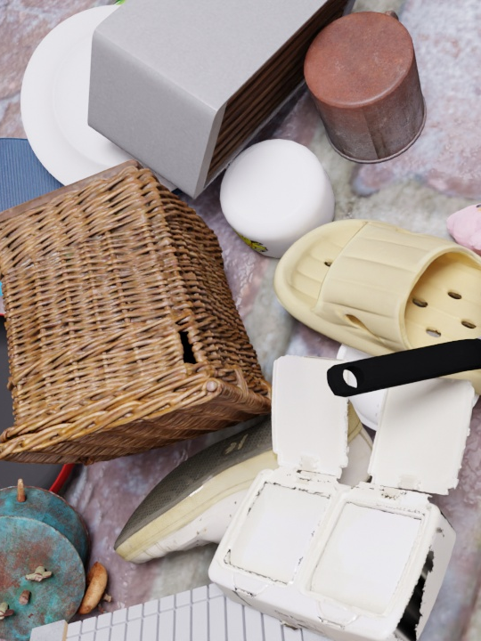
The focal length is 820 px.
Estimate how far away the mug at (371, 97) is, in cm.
70.1
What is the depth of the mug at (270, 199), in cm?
73.2
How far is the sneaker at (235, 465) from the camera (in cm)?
66.9
